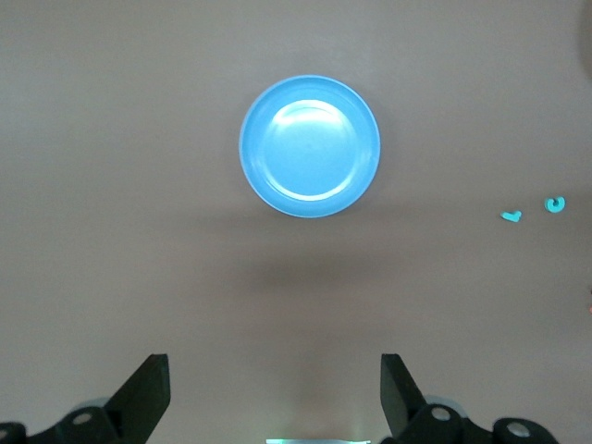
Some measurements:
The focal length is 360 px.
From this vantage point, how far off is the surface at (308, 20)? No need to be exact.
49 cm
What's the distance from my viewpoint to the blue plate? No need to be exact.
52 cm
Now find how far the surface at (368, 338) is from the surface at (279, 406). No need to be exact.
21 cm
